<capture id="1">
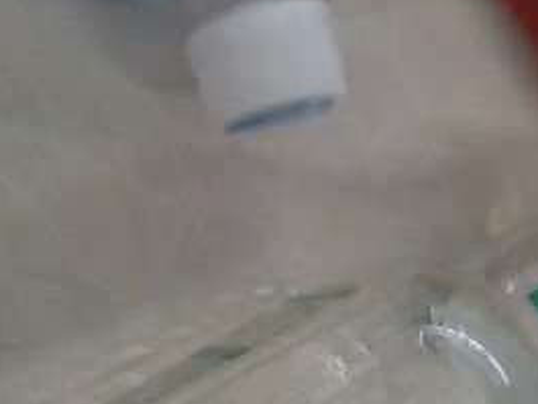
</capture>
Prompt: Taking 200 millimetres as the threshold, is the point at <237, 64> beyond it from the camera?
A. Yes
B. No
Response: B

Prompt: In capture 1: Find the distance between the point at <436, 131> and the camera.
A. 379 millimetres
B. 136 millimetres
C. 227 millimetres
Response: C

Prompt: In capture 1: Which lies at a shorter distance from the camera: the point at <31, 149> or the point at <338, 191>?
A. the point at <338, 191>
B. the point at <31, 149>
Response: B

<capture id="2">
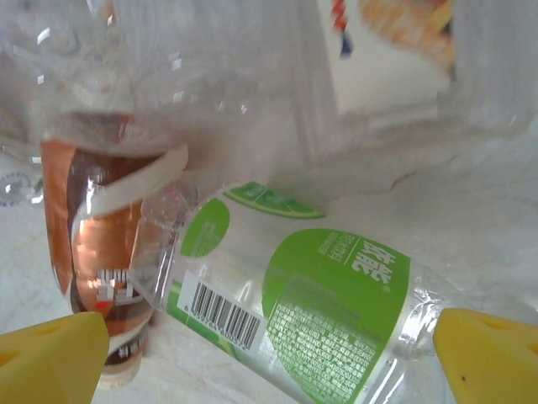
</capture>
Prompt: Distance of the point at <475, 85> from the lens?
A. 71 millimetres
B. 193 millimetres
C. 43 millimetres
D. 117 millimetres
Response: D

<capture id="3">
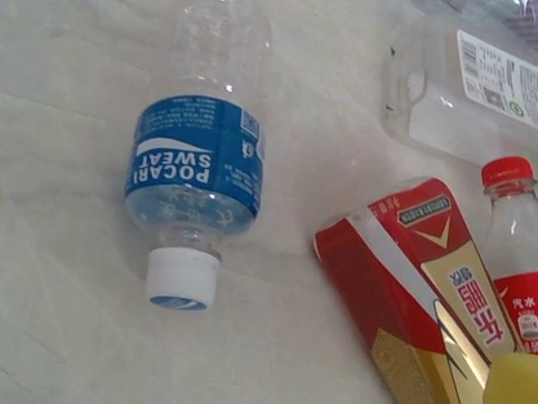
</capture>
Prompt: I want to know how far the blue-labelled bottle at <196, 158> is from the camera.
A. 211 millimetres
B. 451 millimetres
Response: A

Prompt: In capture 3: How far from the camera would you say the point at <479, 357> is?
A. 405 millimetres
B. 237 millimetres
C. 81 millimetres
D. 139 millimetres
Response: B

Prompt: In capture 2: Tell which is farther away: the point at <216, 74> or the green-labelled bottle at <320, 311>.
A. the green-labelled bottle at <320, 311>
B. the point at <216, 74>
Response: B

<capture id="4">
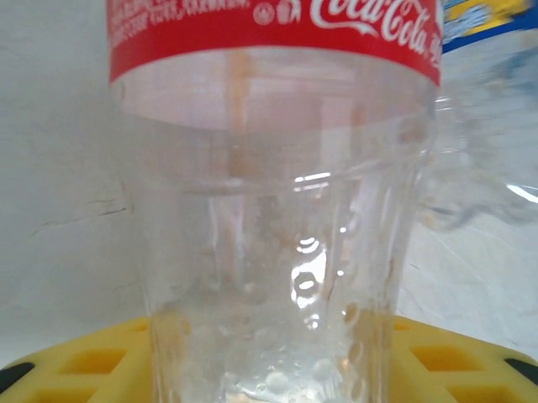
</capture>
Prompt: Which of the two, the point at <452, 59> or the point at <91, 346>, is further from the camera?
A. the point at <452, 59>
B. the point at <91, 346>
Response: A

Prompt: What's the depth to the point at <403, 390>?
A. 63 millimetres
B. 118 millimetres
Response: A

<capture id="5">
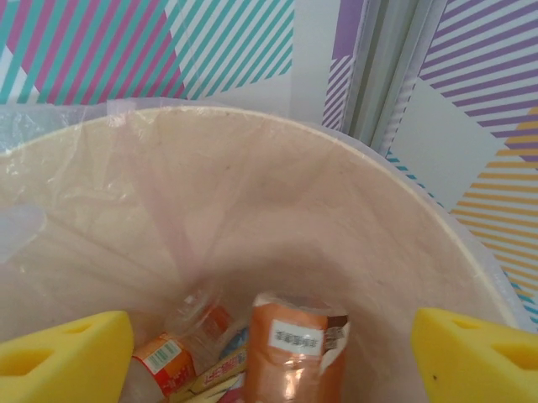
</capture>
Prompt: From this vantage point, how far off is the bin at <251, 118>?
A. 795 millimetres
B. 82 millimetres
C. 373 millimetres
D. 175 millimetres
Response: D

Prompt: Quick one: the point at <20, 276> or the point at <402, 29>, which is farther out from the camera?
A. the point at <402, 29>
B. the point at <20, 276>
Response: A

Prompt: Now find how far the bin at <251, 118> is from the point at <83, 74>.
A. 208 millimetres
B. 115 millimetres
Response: B

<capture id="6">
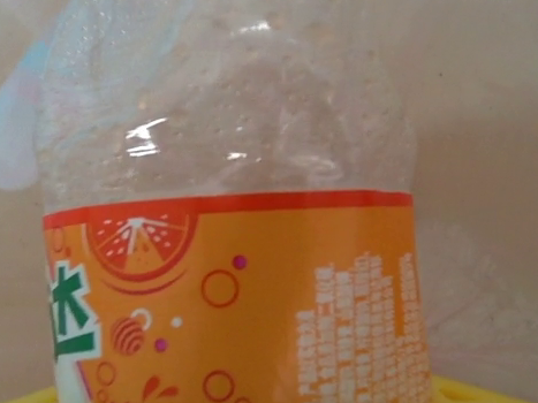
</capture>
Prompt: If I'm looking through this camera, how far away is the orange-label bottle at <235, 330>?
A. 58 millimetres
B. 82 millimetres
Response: A

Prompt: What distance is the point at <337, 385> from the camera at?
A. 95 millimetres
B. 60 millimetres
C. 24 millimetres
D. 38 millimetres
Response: B

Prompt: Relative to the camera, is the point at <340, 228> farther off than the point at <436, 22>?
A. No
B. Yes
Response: A

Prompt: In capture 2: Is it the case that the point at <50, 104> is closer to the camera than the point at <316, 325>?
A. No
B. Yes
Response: A

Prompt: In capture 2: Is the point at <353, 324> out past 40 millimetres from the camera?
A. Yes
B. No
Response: A

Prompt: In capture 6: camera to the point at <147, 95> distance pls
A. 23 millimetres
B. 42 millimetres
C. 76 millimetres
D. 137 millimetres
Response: C

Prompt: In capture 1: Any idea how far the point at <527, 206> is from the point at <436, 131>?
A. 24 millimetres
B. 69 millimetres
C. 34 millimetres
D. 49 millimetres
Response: C

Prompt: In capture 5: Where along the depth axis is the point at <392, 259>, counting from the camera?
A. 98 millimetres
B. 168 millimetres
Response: B

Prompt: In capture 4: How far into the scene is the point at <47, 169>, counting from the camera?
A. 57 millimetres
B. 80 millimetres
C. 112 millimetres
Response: C

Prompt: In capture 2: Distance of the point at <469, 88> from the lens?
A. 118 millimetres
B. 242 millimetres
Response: A

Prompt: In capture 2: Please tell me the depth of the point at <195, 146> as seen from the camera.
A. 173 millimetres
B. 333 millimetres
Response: A

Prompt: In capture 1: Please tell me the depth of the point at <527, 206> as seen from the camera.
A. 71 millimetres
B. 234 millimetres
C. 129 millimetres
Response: B

